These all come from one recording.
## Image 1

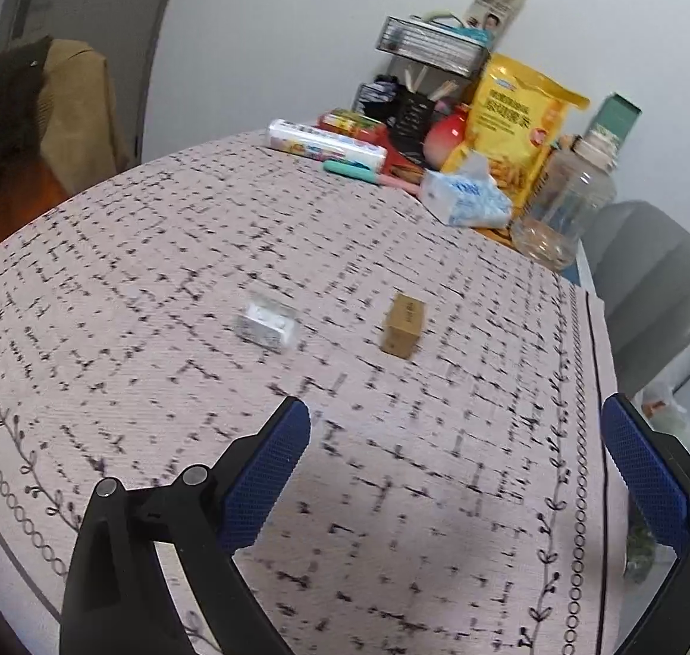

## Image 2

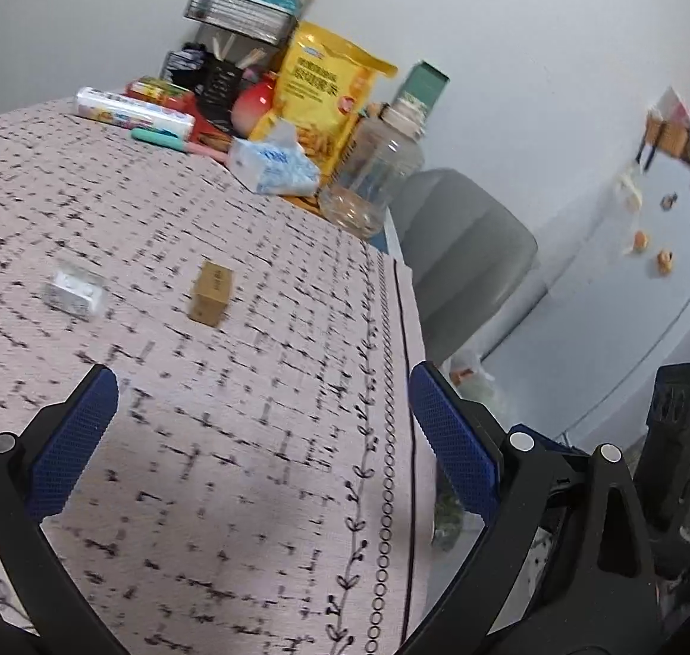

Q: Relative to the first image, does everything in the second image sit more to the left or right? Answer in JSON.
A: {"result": "left"}
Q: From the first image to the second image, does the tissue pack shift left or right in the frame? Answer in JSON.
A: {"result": "left"}
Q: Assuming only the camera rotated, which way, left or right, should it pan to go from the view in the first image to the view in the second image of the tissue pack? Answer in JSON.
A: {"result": "right"}
